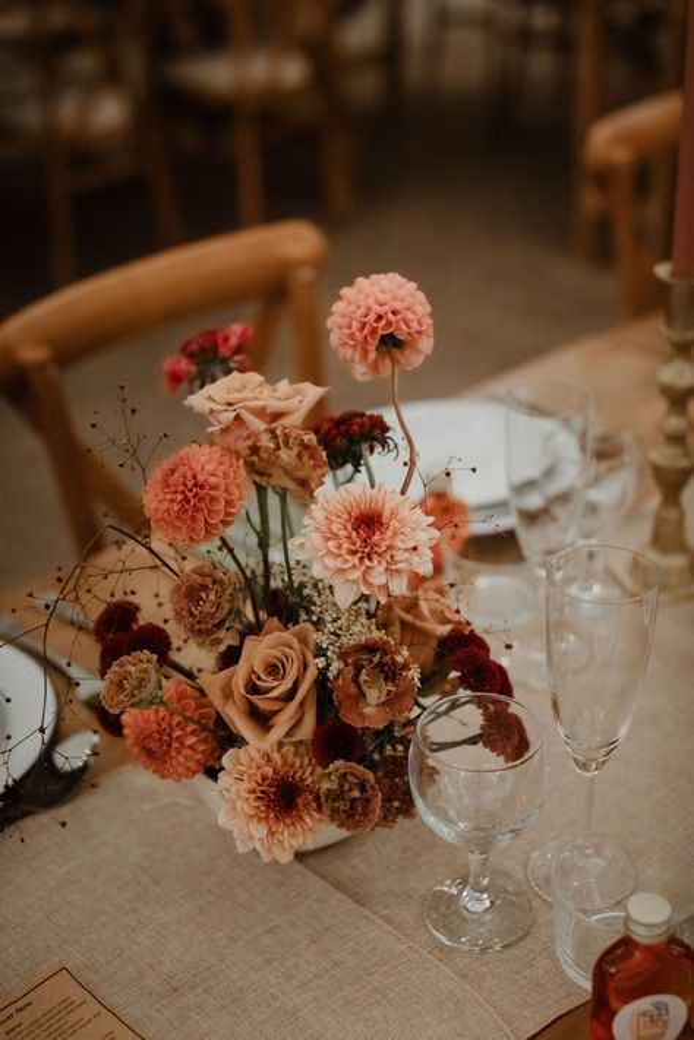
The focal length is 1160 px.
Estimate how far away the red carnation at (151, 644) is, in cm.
74.4
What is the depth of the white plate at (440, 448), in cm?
126.8
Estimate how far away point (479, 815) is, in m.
0.751
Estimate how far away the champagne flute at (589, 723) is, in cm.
76.4
